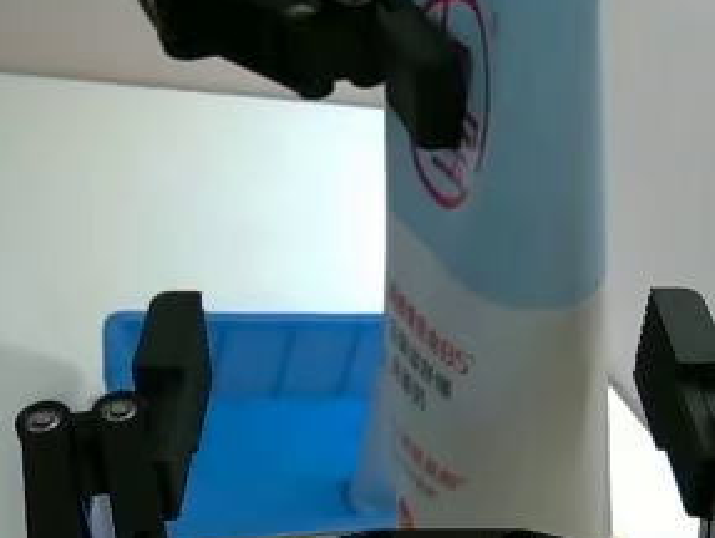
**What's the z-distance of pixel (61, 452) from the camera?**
Close to 5.8 inches.

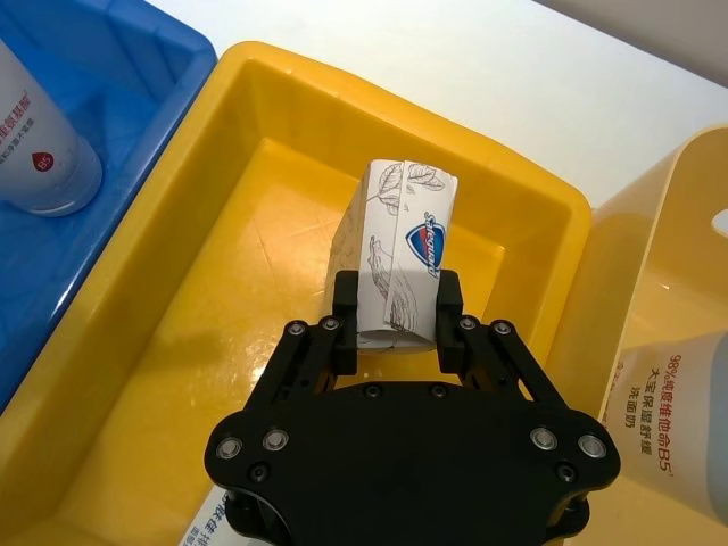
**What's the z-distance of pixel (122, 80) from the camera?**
Close to 9.7 inches.

